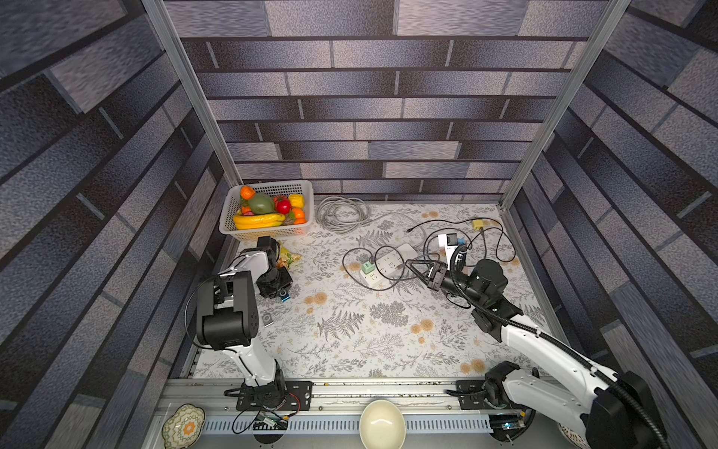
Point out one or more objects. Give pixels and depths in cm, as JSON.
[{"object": "floral green dish", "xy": [182, 429], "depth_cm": 70.0}, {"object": "cream ceramic bowl", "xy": [382, 425], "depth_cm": 71.1}, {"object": "yellow plastic banana", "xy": [244, 221], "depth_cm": 107.4}, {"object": "green plastic mango", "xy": [260, 203], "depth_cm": 110.1}, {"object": "orange plastic tangerine", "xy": [248, 192], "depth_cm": 110.7}]
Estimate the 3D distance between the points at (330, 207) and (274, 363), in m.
0.675
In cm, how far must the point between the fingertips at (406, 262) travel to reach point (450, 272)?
11.3
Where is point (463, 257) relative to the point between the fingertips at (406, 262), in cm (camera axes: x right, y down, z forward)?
14.2, -1.7, -2.6
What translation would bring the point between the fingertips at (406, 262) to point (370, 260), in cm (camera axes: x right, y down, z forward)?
-9.0, 1.9, 21.8
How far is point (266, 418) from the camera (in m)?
0.721
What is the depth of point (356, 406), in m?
0.746
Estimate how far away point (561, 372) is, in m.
0.475
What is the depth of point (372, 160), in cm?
111.0
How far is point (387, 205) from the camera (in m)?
1.242
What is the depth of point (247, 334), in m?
0.490
